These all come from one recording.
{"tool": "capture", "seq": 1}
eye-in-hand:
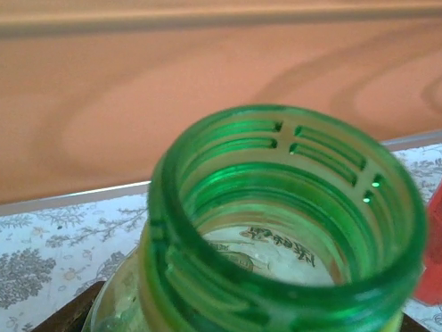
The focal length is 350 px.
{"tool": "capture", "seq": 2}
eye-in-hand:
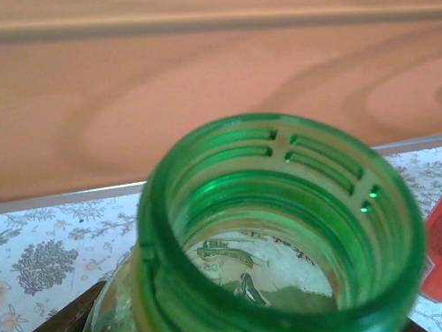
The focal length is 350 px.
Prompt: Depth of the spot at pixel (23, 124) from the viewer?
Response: about 0.385 metres

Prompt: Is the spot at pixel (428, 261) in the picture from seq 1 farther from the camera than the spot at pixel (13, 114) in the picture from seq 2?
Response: no

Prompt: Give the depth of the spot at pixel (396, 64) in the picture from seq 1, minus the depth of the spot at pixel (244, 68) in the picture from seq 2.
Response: 0.066 metres

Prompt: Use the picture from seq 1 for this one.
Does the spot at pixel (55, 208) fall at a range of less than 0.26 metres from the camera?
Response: no

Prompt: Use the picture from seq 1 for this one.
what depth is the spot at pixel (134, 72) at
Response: about 0.378 metres

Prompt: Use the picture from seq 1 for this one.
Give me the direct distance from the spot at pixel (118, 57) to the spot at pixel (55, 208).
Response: about 0.180 metres

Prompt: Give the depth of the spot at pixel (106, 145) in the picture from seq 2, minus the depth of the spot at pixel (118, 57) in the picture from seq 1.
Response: 0.064 metres

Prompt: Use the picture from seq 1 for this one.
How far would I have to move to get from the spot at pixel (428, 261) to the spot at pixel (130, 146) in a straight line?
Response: about 0.335 metres

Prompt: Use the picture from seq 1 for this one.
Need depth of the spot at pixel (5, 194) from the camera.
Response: about 0.407 metres

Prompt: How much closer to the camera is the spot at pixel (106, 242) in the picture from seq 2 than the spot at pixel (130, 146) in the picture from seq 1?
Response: 0.068 metres

